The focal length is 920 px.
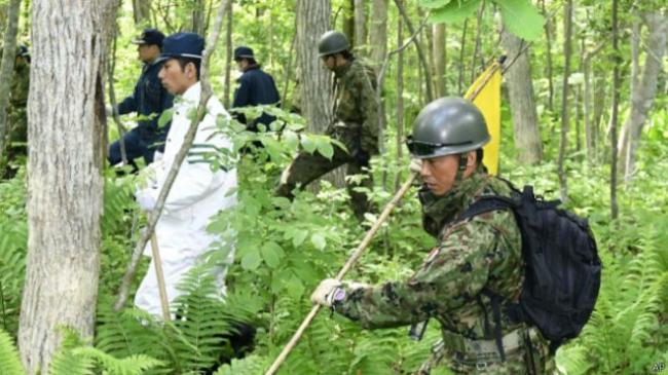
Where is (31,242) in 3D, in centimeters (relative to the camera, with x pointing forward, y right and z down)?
(432, -142, 26)

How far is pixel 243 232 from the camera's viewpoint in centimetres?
504

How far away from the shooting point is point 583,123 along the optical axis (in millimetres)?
23719

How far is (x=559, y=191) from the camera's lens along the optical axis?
1101 centimetres

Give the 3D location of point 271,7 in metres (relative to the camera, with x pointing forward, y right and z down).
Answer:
(12.59, -0.85, -2.47)

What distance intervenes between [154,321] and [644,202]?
7.47 meters

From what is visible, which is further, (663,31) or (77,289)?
(663,31)

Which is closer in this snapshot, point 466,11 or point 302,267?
point 466,11

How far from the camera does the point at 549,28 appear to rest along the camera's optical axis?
59.5 feet

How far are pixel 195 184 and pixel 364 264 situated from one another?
207cm

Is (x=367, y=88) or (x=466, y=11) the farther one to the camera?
(x=367, y=88)

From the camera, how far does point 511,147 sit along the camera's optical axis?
56.3 ft

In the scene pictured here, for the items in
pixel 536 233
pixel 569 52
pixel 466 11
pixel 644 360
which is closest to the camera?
pixel 466 11

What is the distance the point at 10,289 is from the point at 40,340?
4.04ft

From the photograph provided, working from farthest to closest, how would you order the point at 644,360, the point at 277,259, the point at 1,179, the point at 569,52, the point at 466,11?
the point at 569,52
the point at 1,179
the point at 644,360
the point at 277,259
the point at 466,11

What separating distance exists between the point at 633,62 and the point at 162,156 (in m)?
7.69

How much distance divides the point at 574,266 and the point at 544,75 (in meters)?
21.8

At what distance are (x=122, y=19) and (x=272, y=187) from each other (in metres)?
8.64

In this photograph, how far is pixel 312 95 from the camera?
31.9 ft

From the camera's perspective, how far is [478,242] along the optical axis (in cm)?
373

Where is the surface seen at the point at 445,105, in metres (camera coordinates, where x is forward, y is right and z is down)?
(4.03, 0.49, -0.36)

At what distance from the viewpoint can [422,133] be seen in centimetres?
397

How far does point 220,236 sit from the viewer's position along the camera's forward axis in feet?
17.5
